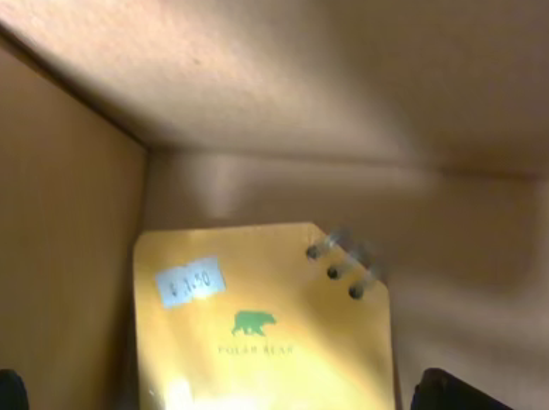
> In a Cartesian frame with y pointing up over the image, would subtracting the y of the green bear logo from the y of the yellow notebook give a positive or negative number? Format: JSON
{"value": "negative"}
> With y measured upward from the image's bottom edge, is the y of the green bear logo less than the y of the yellow notebook? Format: JSON
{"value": "no"}
